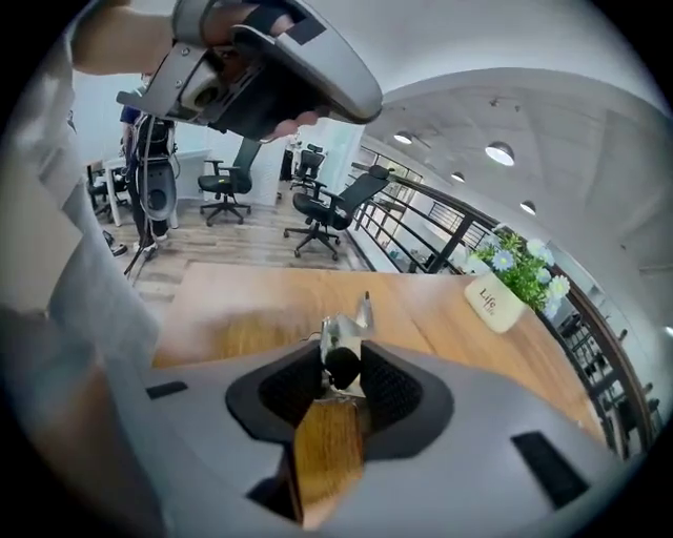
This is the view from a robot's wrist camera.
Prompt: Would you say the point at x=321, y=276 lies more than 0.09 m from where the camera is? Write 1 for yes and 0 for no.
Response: 1

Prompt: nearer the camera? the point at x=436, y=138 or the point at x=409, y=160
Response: The point at x=436, y=138

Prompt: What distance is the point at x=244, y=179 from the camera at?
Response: Roughly 1.46 m

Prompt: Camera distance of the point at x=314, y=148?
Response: Roughly 2.87 m

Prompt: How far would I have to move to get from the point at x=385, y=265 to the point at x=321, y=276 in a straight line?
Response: Roughly 1.54 m

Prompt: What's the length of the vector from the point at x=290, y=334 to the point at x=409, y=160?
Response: Roughly 6.36 m

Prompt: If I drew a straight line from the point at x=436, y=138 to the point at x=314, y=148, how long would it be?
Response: Roughly 3.82 m

